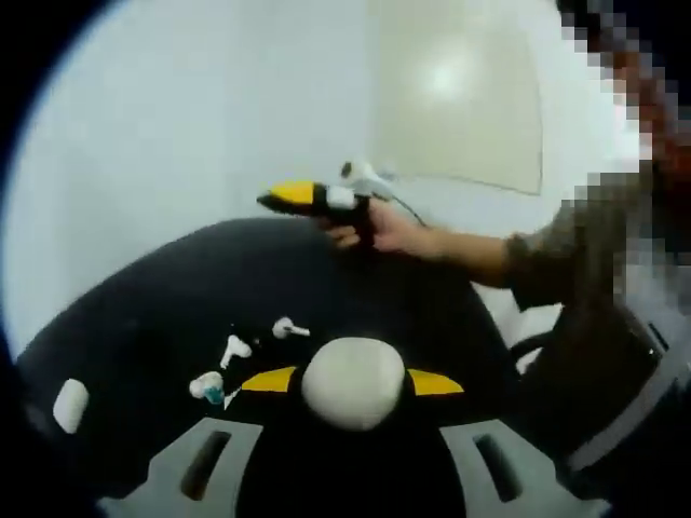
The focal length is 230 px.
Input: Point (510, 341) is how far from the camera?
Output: The camera is separated from point (510, 341) by 0.793 meters.
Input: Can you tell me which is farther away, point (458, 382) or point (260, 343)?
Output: Given point (458, 382) and point (260, 343), the farther one from the lens is point (260, 343).
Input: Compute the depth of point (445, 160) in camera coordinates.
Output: The camera is separated from point (445, 160) by 0.592 meters.
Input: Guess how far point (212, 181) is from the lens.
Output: The range from the camera to point (212, 181) is 0.658 meters.
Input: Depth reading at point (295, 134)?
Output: Point (295, 134) appears at a camera distance of 0.613 meters.
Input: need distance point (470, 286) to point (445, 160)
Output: Point (470, 286) and point (445, 160) sit about 0.478 meters from each other.
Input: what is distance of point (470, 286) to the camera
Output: From the lens, point (470, 286) is about 0.284 meters away.
